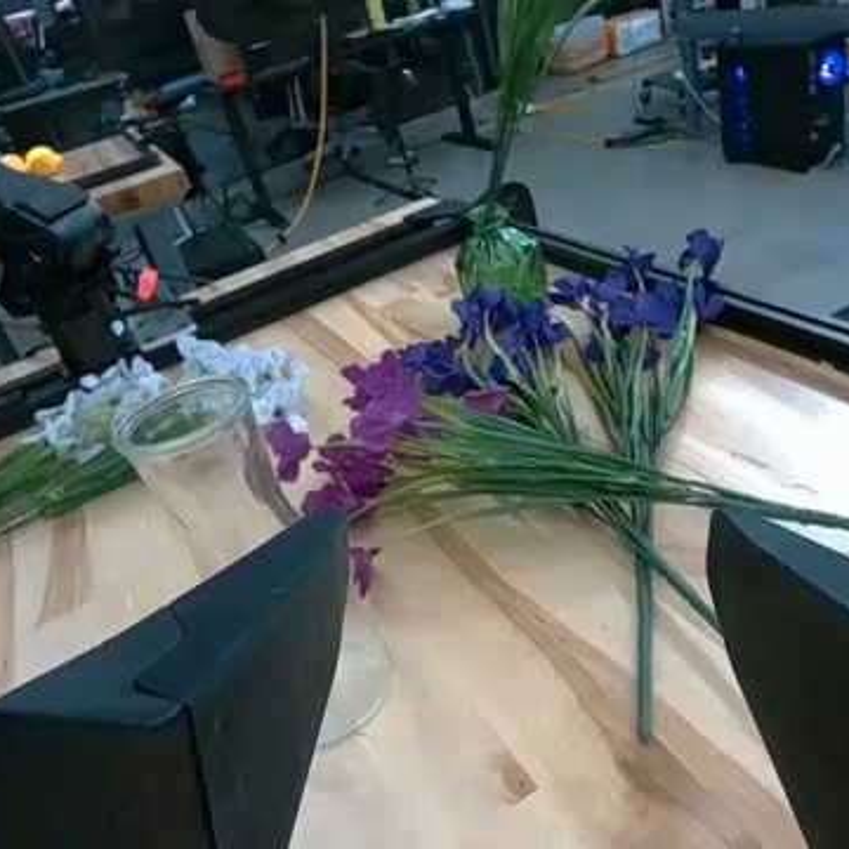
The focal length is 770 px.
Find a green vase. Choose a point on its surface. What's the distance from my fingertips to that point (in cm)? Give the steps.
Where the fingertips would meet: pixel (546, 546), depth ≈ 10.9 cm
Green vase: pixel (503, 262), depth ≈ 55.4 cm
Forward = object depth - fingertip depth = 55.4 - 10.9 = 44.5 cm
Right of the fingertips ≈ 1.2 cm
Down from the fingertips ≈ -12.9 cm
Straight-line distance = sqrt(forward^2 + right^2 + down^2) = sqrt(44.5^2 + 1.2^2 + (-12.9)^2) = 46.3 cm
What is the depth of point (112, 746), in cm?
4.5
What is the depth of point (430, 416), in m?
0.382
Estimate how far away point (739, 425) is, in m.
0.404
